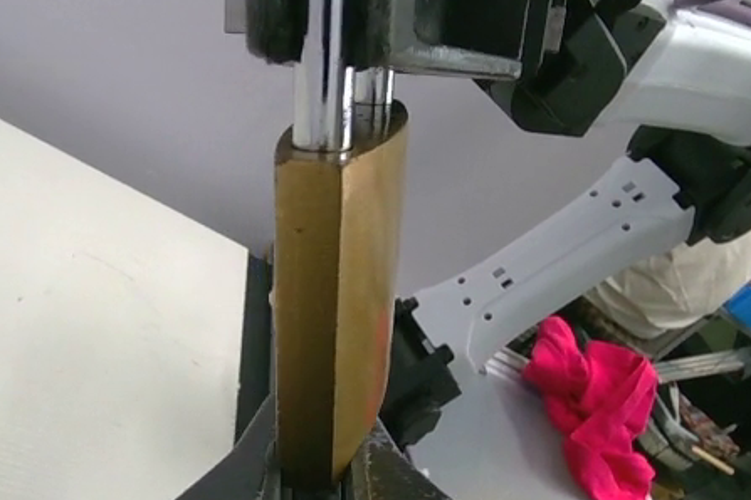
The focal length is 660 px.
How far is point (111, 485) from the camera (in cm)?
41.9
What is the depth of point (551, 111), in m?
0.259
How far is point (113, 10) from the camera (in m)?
0.613
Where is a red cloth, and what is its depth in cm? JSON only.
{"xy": [597, 390], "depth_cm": 84.7}
